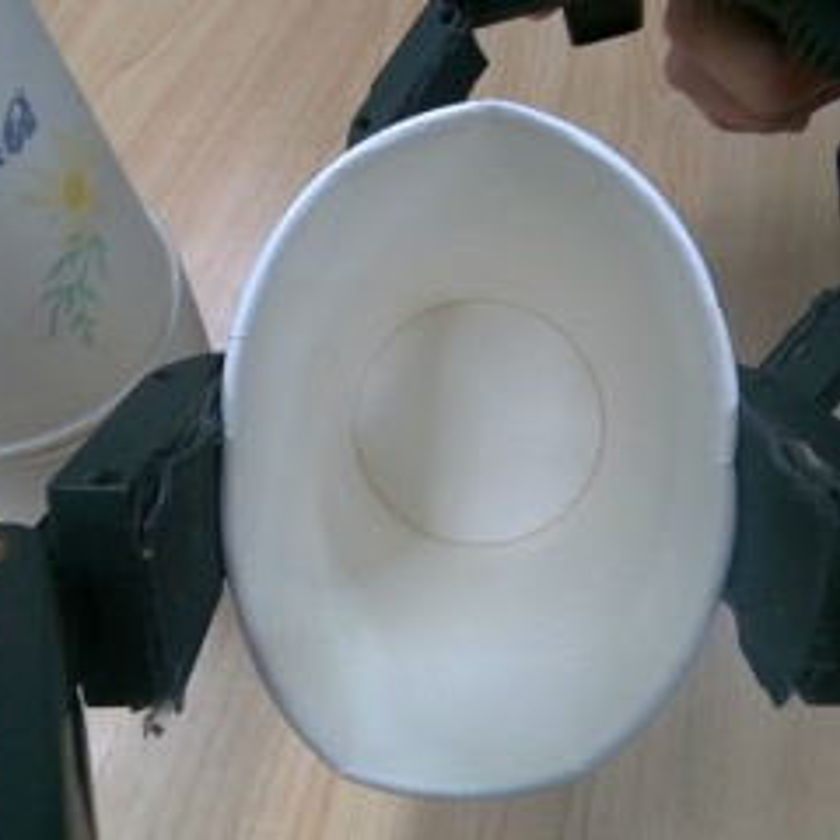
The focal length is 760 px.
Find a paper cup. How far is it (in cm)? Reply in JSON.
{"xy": [484, 397], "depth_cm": 11.2}
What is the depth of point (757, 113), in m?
0.173
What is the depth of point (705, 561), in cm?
8.8
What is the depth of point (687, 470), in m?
0.093
